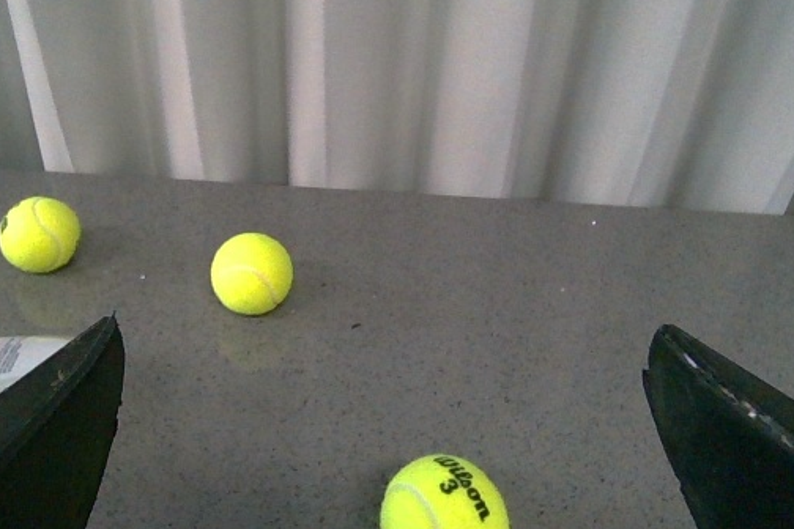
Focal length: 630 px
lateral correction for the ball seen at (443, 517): right 2.0 in
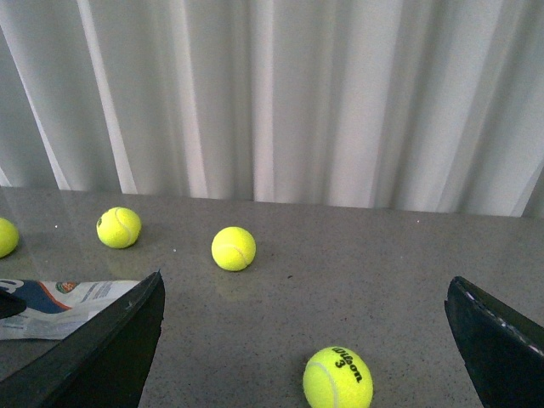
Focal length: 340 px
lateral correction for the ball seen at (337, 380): right 2.0 in
